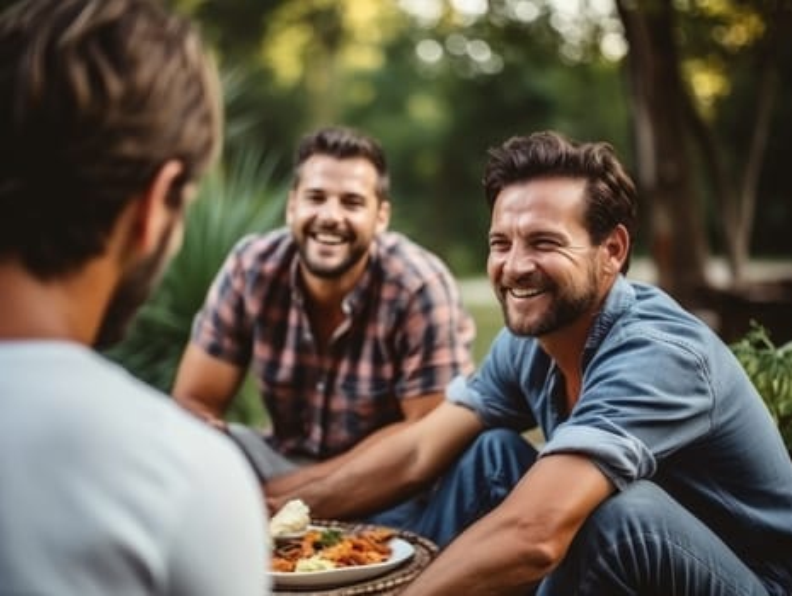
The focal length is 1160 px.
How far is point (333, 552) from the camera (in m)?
2.64
